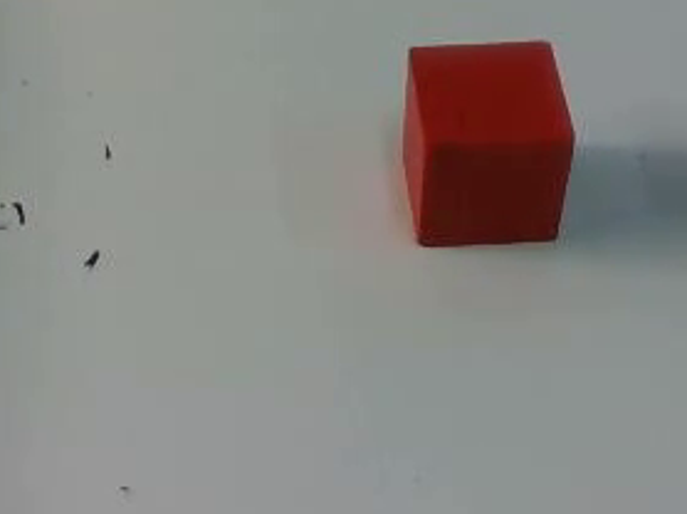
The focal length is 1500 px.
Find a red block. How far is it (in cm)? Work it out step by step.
Pixel: (488, 127)
Edge pixels: (483, 46), (492, 244)
Span in the image = sqrt((492 - 483)^2 + (244 - 46)^2) = 198 px
Real span: about 6.6 cm
Depth = focal length * real span / span in the image = 1500 * 6.6 / 198 = 50.0 cm
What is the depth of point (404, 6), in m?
0.598
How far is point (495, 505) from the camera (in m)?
0.445
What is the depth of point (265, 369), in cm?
48.0
